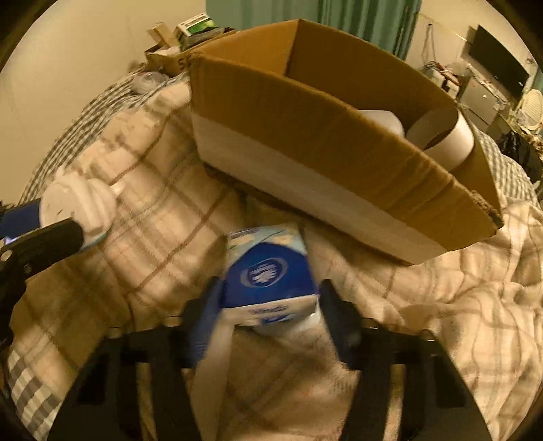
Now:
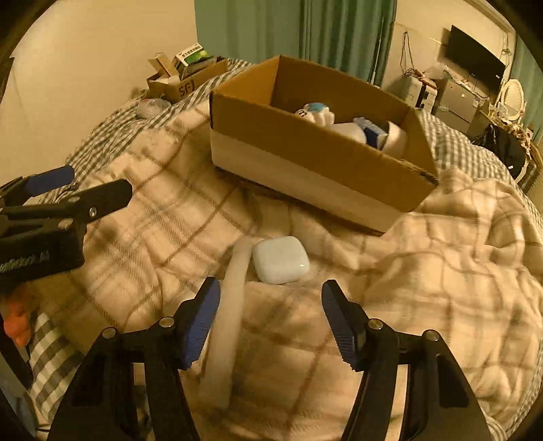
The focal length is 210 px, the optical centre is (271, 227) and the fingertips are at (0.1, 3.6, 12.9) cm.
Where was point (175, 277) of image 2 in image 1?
[149, 309]
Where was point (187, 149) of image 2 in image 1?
[170, 135]
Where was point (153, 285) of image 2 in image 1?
[124, 321]
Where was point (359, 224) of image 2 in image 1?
[388, 253]
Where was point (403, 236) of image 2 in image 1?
[435, 268]
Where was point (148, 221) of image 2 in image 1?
[116, 234]
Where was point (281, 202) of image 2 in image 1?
[290, 216]
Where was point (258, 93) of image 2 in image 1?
[267, 63]
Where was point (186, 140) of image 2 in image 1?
[169, 123]
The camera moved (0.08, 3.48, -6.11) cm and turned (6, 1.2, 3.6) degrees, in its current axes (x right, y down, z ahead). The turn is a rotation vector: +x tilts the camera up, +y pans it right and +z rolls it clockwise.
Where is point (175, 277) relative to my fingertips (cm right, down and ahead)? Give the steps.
Match in image 1: (149, 309)
Lens distortion: too large to triangulate
Depth ≈ 18.5 cm
Right of the camera ≈ -9.3 cm
Down from the camera ≈ 4.8 cm
From the fingertips = (right, down, depth) - fingertips = (-9.3, 4.8, 18.5) - (0.1, 3.6, 12.9) = (-9.4, 1.2, 5.6) cm
Would the fingertips close on that exact spot? no
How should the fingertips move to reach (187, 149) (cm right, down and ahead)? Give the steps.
Match in image 1: (170, 135)
Lens distortion: too large to triangulate
Depth ≈ 23.4 cm
Right of the camera ≈ -10.4 cm
Down from the camera ≈ -9.7 cm
From the fingertips = (right, down, depth) - fingertips = (-10.4, -9.7, 23.4) - (0.1, 3.6, 12.9) = (-10.5, -13.3, 10.5) cm
Would the fingertips close on that exact spot? no
